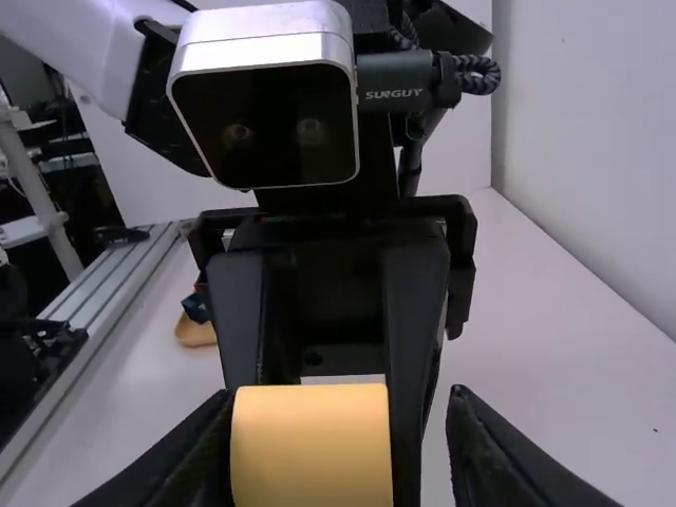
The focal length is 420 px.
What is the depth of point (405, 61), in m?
0.095
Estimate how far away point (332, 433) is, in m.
0.079
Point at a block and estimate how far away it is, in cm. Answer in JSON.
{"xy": [312, 449], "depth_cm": 7.8}
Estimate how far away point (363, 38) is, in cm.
9.3
